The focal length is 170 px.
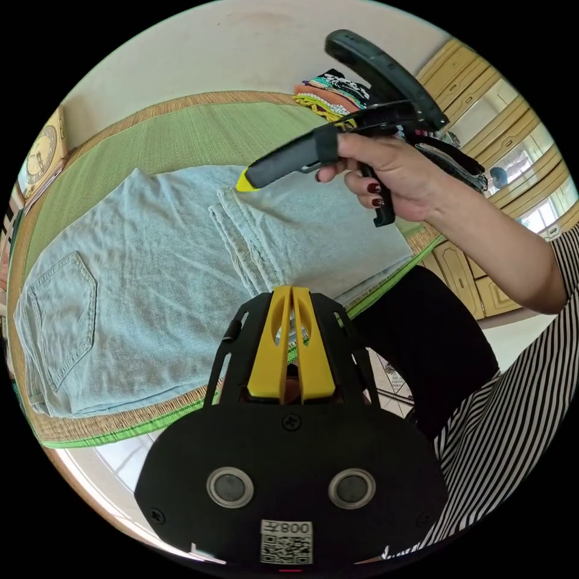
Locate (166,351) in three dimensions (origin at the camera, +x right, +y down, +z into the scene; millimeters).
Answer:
(-153, 70, 167)

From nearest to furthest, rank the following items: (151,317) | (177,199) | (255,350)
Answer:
(255,350), (151,317), (177,199)

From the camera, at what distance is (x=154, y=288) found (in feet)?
0.609

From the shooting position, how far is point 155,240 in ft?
0.666

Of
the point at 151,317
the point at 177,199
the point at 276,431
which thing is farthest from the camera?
the point at 177,199

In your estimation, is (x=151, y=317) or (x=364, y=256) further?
(x=364, y=256)

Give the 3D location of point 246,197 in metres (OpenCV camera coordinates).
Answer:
(-0.074, -0.161, 0.248)

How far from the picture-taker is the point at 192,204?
238 millimetres

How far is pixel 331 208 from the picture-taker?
31.4cm

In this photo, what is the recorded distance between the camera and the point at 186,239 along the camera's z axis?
0.721 ft

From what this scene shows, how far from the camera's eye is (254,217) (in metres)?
0.233

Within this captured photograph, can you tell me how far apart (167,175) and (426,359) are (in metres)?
0.678

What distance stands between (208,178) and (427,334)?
566 millimetres

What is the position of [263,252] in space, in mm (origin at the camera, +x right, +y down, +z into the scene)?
(-38, -59, 232)

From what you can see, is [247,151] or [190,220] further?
[247,151]

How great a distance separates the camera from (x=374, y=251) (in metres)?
0.313

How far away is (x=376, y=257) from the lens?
0.309 metres

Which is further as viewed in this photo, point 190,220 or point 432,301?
point 432,301

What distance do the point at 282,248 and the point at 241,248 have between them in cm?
5.9

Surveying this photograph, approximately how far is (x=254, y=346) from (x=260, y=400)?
26mm

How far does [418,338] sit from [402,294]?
11.5cm

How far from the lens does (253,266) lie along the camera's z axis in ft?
0.737

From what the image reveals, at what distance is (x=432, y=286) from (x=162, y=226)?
0.580 meters
